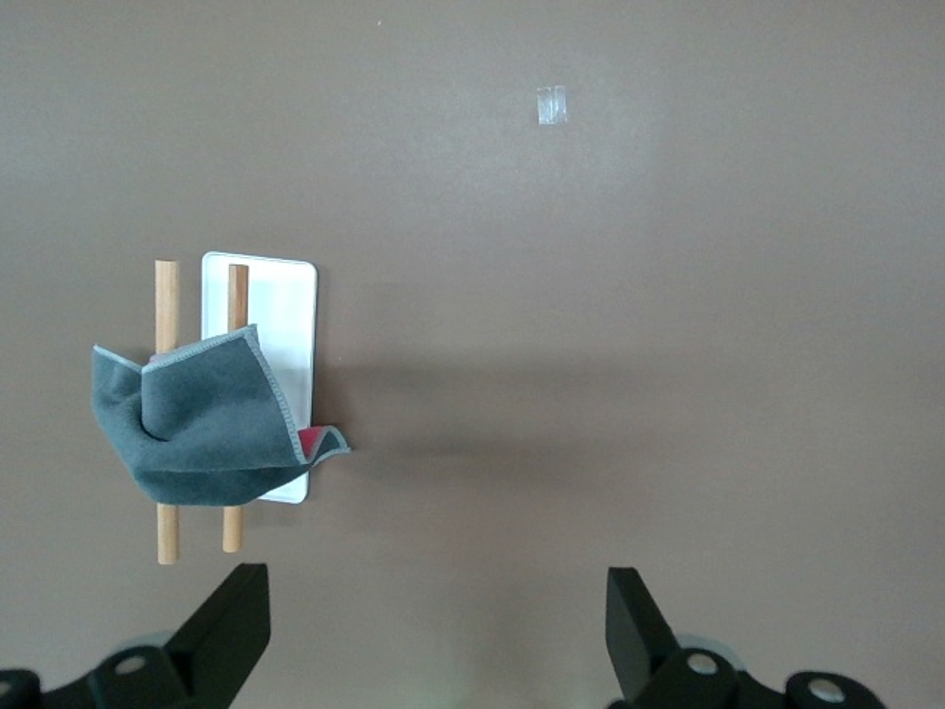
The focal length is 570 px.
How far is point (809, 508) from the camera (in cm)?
56.6
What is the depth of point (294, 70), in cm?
50.2
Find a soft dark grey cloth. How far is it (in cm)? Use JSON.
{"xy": [198, 424], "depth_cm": 42.7}
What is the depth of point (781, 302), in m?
0.53
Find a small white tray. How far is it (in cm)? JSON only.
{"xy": [284, 287], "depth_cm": 53.6}
